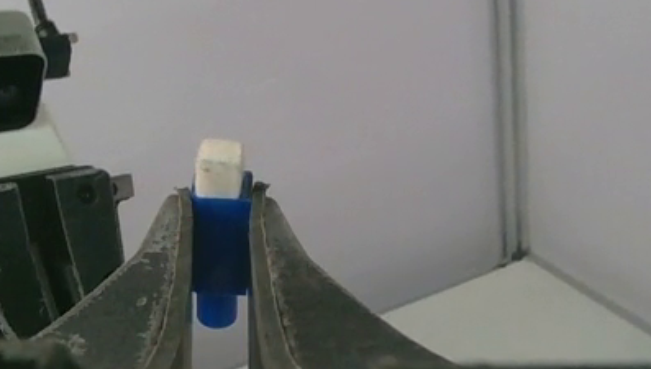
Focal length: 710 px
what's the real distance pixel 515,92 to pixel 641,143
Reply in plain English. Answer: From pixel 515,92 to pixel 641,143 it is 19.4 cm.
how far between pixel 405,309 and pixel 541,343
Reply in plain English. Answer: The 3D distance between pixel 405,309 and pixel 541,343 comes to 17.3 cm.
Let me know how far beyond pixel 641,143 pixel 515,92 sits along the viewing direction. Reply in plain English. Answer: The depth gap between pixel 641,143 and the farther pixel 515,92 is 15.0 cm.
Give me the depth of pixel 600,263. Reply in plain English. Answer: Relative to the camera, pixel 600,263 sits at a depth of 95.7 cm.
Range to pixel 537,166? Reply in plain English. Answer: By my estimate, pixel 537,166 is 100.8 cm from the camera.
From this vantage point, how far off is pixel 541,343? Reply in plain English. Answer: The z-distance from the camera to pixel 541,343 is 88.6 cm.
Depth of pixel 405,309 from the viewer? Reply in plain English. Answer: The camera sees pixel 405,309 at a depth of 97.3 cm.
